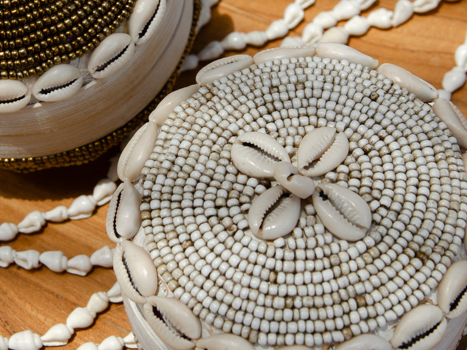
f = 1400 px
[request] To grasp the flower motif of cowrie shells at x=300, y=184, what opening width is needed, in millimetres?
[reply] 48 mm
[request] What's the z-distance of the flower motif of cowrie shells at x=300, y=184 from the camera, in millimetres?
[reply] 416 mm
